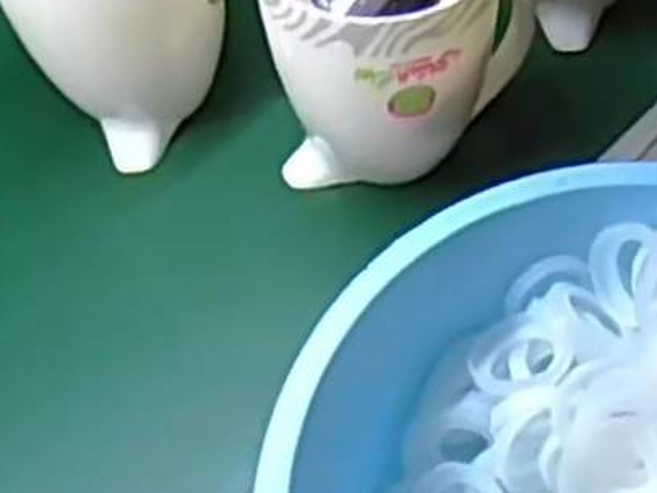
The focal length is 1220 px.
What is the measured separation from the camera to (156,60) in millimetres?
841

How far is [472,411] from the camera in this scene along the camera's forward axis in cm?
67.6

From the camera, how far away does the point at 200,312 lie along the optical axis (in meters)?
0.876

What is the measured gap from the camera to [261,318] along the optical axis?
0.880 m

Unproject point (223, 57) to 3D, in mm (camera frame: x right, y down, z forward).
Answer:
(-75, -136, 886)

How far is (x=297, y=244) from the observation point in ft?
2.900

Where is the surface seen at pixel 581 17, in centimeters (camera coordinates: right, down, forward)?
(19.2, -17.4, 90.1)

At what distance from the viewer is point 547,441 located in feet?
2.076

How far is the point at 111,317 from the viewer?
2.843 ft

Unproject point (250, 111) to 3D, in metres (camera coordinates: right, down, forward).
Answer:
(-0.055, -0.098, 0.889)

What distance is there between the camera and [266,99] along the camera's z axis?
0.889 m

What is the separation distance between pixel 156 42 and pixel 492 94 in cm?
23.2

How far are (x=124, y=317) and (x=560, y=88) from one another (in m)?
0.355

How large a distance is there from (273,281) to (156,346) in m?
0.090

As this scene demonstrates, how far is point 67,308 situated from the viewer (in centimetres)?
86.2

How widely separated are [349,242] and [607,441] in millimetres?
310
